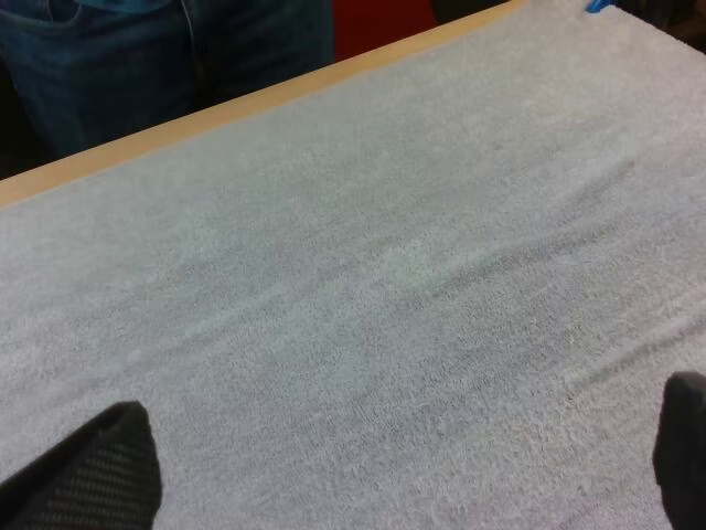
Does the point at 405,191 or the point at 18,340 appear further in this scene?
the point at 405,191

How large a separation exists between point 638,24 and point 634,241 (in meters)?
0.369

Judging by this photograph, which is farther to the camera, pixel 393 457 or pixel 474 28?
pixel 474 28

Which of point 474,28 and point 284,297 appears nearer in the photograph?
point 284,297

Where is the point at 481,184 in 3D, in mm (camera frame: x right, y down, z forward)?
(108, -87, 634)

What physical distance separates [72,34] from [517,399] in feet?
1.876

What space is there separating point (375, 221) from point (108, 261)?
0.779ft

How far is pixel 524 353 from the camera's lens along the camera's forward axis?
20.00 inches

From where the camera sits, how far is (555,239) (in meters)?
0.583

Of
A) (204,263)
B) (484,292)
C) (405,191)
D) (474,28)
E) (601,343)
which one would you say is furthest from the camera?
(474,28)

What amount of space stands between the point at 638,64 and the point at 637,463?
1.605 feet

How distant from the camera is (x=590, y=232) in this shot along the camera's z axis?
0.587 meters

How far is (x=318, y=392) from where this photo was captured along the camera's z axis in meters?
0.494

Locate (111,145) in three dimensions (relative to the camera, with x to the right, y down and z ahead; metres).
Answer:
(-0.264, -0.136, 0.700)

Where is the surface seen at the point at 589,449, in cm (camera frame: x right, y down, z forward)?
(14.9, 11.6, 45.5)

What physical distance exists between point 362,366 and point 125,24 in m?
0.458

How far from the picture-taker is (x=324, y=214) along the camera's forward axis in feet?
2.029

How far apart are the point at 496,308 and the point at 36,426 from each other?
1.162 ft

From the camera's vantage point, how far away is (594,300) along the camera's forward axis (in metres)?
0.537

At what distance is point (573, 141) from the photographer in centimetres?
67.0

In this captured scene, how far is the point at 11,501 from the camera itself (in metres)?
0.067

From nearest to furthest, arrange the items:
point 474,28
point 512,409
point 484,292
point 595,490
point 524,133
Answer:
point 595,490, point 512,409, point 484,292, point 524,133, point 474,28

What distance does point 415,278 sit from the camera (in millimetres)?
561
